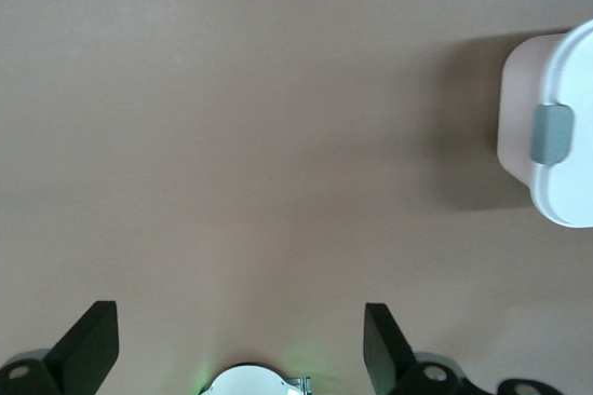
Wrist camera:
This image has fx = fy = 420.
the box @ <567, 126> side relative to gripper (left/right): right
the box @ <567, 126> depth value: 0.444 metres
